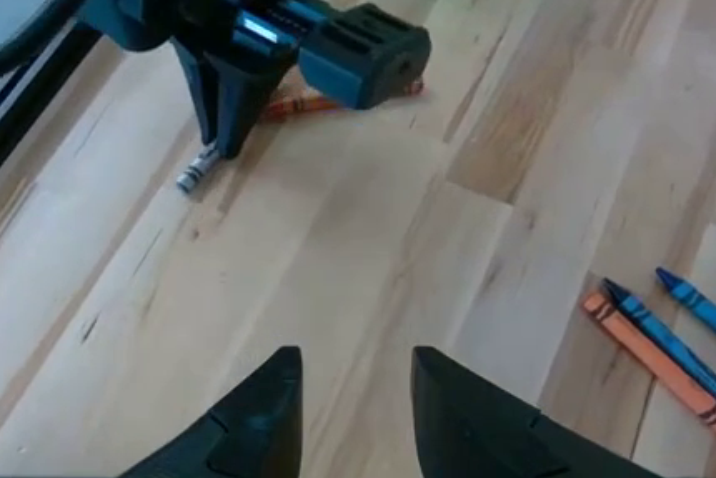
In this shot, the vertical image direction of the blue crayon located at [626, 302] with respect to the orange crayon located at [693, 395] is up.
As seen in the photo, from the gripper the orange crayon located at [693, 395] is off to the right.
For it to be horizontally centred in the picture, the blue crayon located at [626, 302] would have to travel to the left.
